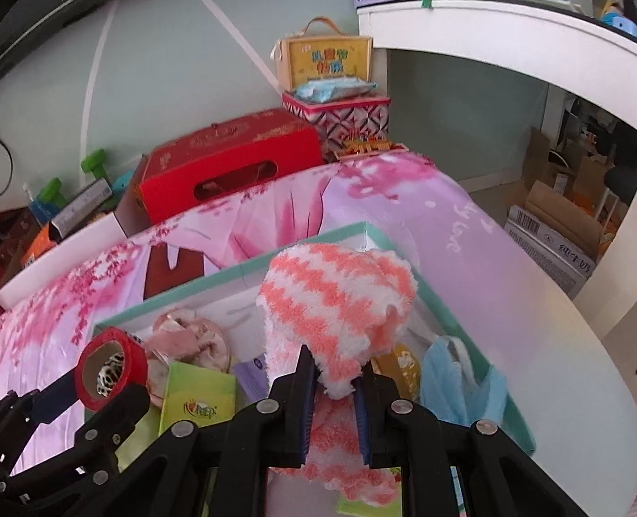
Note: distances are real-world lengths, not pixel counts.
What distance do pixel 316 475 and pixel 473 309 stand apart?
0.594 ft

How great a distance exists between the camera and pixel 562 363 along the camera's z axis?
15.3 centimetres

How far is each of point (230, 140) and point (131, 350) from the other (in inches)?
17.59

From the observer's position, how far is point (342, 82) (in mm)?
481

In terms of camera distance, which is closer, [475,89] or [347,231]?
[347,231]

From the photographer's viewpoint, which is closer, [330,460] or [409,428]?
[409,428]

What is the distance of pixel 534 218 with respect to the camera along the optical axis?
0.361m

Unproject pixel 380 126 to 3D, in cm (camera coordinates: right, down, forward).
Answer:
(13.4, -29.8, 56.9)

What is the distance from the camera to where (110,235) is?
36.1 cm

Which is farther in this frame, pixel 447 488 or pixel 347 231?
pixel 347 231

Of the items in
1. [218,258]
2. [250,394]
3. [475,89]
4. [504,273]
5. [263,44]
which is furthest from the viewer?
[475,89]

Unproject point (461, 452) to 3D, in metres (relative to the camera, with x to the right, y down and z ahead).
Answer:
(0.039, 0.053, 0.055)

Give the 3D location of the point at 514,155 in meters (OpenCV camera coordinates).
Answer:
(0.974, -0.543, 1.091)

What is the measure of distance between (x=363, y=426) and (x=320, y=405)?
35 mm

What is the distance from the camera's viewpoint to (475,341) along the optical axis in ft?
0.606

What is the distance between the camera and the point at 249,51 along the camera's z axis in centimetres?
52.0

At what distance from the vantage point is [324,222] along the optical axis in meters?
0.308

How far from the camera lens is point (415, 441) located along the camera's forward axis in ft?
0.185

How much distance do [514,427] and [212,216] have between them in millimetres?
381

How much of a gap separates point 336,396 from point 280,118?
57.8 cm

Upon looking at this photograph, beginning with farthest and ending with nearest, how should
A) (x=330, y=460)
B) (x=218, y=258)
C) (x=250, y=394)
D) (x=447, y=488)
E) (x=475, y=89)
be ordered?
(x=475, y=89)
(x=218, y=258)
(x=250, y=394)
(x=330, y=460)
(x=447, y=488)

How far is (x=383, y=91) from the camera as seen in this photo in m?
0.606

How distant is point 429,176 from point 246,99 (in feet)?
1.644
